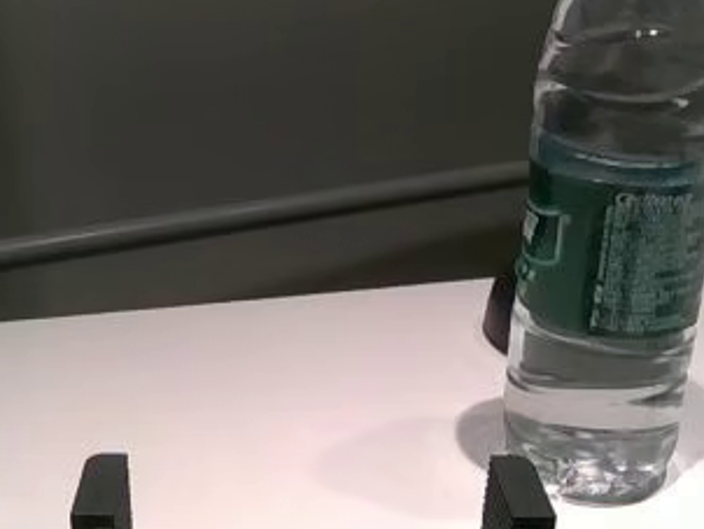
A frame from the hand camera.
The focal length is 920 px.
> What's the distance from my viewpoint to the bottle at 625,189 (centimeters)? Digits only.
28.4
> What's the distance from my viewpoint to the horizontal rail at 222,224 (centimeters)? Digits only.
72.8
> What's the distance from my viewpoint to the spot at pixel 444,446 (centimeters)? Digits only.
36.1
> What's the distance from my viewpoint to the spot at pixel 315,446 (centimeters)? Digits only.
35.8
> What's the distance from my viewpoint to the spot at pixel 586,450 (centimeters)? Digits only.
32.0
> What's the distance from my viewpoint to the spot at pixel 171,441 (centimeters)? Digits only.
35.8
